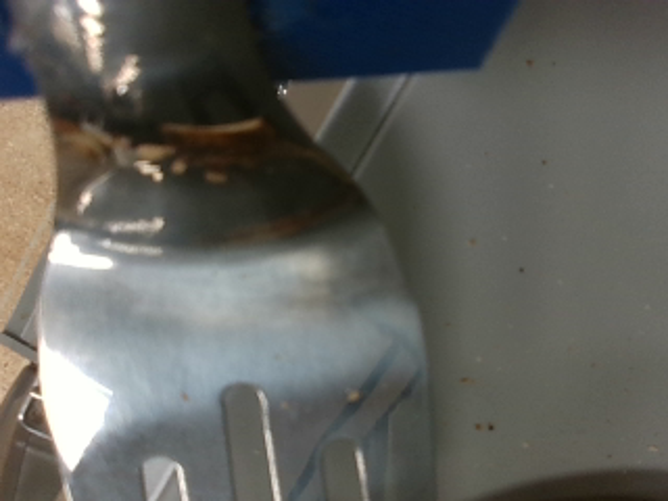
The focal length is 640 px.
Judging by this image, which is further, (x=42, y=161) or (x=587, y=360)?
(x=42, y=161)

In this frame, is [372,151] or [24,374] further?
[24,374]

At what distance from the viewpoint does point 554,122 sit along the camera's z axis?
0.389 feet

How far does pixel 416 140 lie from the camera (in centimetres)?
11.6

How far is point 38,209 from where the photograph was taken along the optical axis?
346 mm

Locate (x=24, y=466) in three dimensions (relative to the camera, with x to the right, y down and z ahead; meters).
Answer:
(-0.113, 0.077, 0.227)

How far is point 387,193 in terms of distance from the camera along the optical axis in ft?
0.385

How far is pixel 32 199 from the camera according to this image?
344mm

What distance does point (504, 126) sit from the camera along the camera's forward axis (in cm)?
11.7

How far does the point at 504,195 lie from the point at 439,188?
1.3 centimetres

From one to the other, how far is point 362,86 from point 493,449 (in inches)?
3.12

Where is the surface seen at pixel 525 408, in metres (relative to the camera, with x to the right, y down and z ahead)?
(0.038, 0.033, 0.134)

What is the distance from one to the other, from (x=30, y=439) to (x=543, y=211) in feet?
0.681

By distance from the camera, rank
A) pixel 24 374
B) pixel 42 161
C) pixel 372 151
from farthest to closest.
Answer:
1. pixel 42 161
2. pixel 24 374
3. pixel 372 151

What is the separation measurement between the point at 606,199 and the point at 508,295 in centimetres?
2.6

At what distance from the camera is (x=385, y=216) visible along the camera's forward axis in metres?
0.119

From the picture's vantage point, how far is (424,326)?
0.126 meters

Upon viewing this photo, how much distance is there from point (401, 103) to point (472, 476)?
0.259 ft

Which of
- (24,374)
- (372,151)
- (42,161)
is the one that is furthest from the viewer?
(42,161)

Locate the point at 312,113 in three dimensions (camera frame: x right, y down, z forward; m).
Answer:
(-0.006, -0.024, 0.113)

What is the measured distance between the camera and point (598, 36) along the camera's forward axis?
115 mm

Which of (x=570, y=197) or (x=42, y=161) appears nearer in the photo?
(x=570, y=197)
